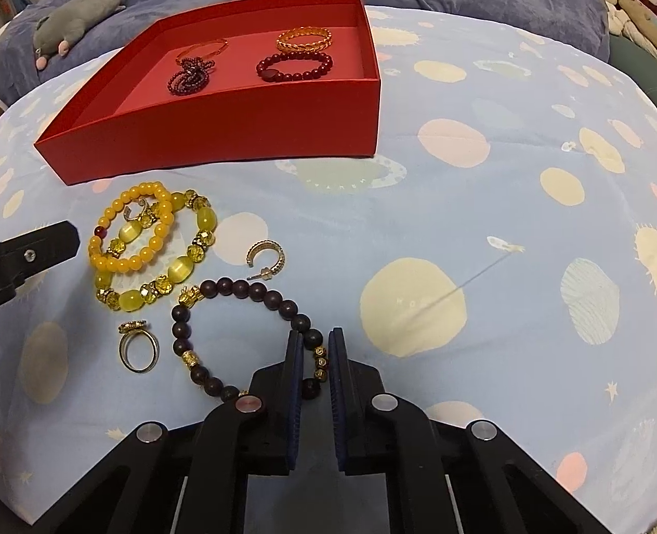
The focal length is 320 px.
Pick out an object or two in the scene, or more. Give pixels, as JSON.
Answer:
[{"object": "dark bead bracelet", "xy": [237, 288]}]

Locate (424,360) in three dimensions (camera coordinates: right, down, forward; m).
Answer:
(0.039, 0.037, 0.122)

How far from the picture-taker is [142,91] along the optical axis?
25.1 cm

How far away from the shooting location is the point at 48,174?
20.4 cm

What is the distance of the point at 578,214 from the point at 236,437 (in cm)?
20.9

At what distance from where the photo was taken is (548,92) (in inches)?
8.90

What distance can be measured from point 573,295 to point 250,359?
0.16 meters

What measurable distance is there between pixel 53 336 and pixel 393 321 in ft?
0.60

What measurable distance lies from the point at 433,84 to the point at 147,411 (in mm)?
288

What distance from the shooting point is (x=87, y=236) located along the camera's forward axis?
16.3cm

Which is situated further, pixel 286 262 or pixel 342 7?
pixel 342 7

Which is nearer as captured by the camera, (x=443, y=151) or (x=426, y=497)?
(x=426, y=497)

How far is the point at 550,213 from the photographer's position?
0.507ft

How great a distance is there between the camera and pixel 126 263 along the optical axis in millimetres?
142

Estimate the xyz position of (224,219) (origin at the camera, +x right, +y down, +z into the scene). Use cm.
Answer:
(-5.4, -2.5, 16.1)

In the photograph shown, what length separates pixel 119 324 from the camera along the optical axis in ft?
0.44

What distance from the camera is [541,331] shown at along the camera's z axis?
122 mm

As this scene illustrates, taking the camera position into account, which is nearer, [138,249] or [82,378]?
[82,378]
